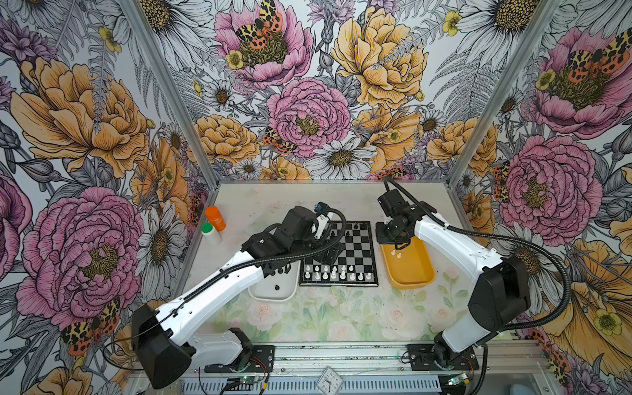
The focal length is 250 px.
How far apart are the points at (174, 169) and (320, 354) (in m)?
0.849
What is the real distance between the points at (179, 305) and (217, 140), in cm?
85.0
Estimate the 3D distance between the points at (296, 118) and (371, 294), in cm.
74.2
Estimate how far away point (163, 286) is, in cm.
88.5
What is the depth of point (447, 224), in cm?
54.8
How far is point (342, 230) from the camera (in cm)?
54.4
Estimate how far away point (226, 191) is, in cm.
122.2
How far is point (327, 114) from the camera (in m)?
1.016
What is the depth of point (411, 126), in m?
1.057
